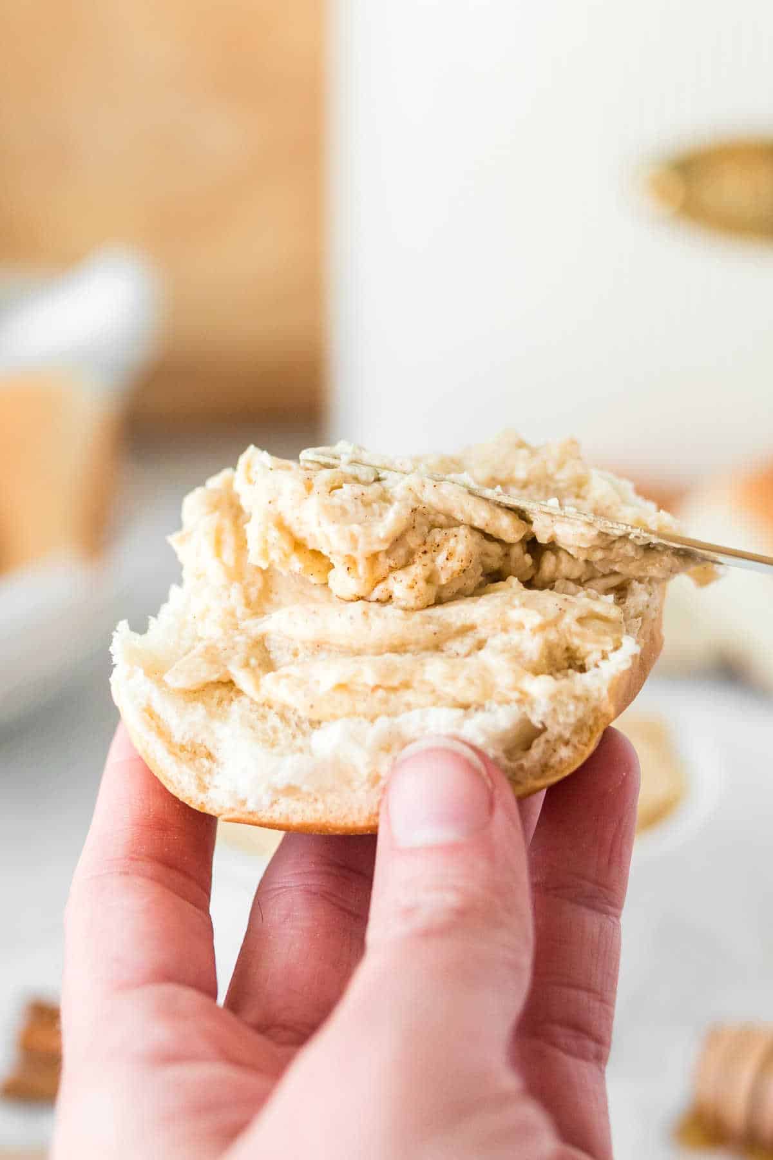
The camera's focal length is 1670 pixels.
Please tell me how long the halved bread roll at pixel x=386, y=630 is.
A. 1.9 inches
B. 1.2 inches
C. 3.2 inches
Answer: C. 3.2 inches
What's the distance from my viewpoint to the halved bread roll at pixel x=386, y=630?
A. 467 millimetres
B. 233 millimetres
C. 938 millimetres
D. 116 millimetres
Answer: B. 233 millimetres
